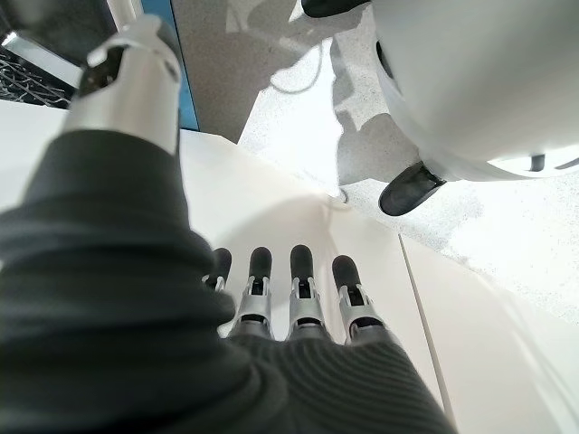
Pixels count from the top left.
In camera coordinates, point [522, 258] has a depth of 53 centimetres.
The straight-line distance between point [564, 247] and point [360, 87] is 46 centimetres.
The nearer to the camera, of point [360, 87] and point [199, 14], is point [360, 87].
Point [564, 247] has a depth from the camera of 51 centimetres.
